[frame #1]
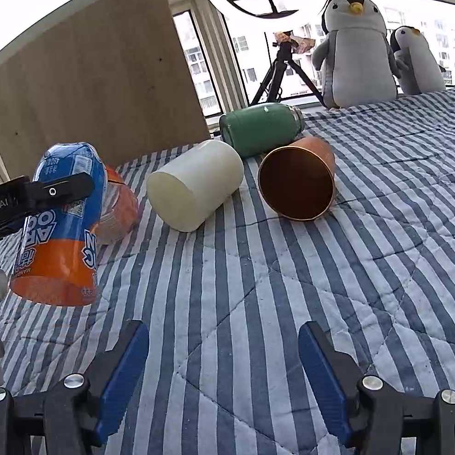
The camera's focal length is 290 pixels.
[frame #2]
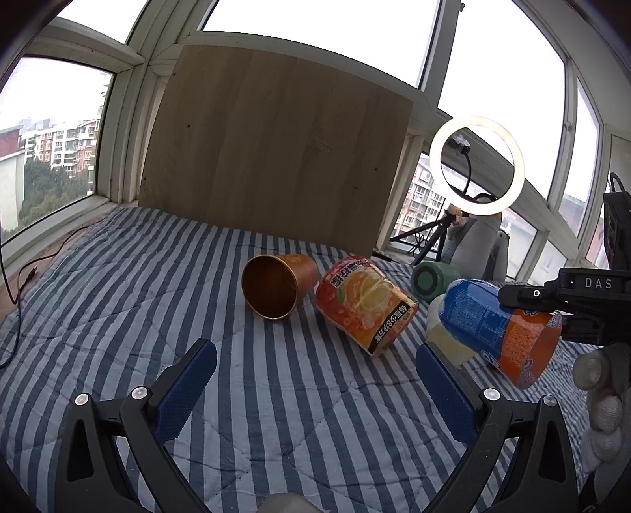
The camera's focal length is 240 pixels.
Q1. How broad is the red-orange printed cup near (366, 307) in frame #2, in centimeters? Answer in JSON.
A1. {"answer_cm": 10.1}

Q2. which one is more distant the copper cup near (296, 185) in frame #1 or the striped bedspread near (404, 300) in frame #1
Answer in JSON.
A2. {"answer": "copper cup"}

